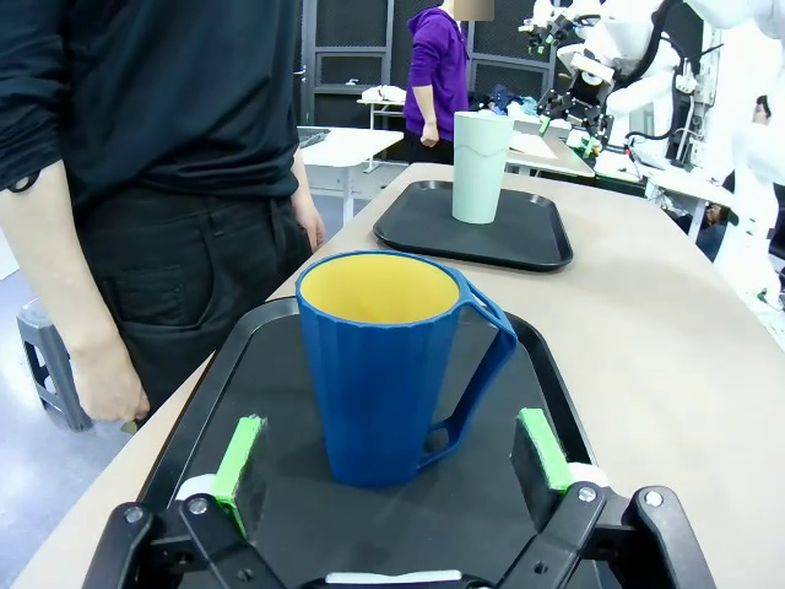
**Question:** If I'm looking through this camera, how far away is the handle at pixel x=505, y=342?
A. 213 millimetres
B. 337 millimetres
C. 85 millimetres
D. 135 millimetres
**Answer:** A. 213 millimetres

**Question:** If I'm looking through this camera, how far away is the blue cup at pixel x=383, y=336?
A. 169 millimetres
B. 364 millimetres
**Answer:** A. 169 millimetres

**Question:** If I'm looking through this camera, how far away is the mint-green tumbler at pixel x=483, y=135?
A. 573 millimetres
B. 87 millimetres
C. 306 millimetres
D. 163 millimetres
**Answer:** A. 573 millimetres

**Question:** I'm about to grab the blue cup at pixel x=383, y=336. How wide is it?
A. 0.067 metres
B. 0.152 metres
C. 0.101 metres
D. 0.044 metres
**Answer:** C. 0.101 metres

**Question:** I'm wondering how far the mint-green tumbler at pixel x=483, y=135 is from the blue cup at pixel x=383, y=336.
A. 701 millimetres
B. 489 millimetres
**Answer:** B. 489 millimetres

